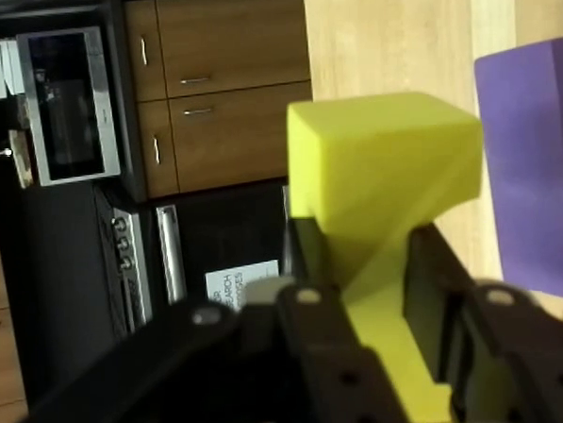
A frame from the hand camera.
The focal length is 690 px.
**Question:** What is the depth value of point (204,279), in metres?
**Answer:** 2.6 metres

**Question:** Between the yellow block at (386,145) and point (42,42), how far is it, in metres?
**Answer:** 2.6 metres

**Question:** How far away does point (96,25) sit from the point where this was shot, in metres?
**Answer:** 2.5 metres

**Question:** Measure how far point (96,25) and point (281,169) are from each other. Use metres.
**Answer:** 0.9 metres

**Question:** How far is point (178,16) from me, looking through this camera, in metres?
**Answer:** 2.4 metres

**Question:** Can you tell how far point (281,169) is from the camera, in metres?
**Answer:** 2.6 metres

